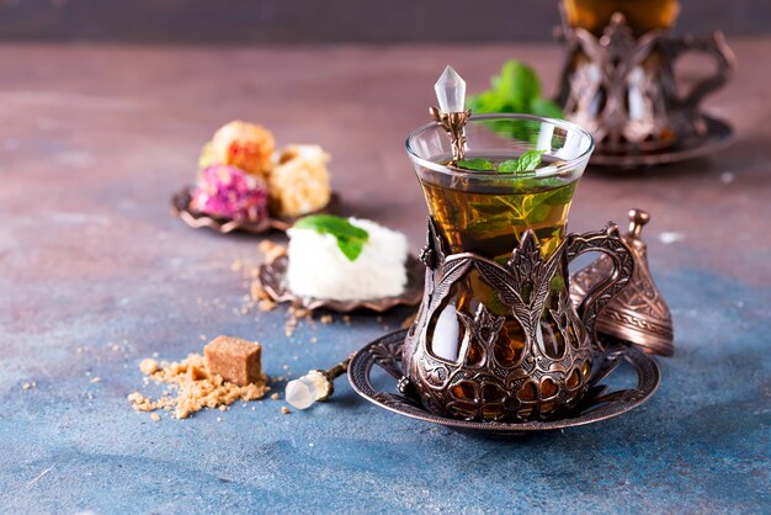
what depth is the metal lid at (633,300) at

around 655 millimeters

closer one? the engraved metal saucer at (583,412) / the spot at (11,112)

the engraved metal saucer at (583,412)

How far does the turkish tea glass at (494,243) lie from the point of view of this shot?

around 590 millimeters

distance camera the sprig of mint at (515,94)

around 873 millimeters

What's the distance between the turkish tea glass at (494,243) and the engraved metal saucer at (583,412)?

around 73 millimeters

Which one's further back, the spot at (682,336) or the spot at (287,81)?

the spot at (287,81)

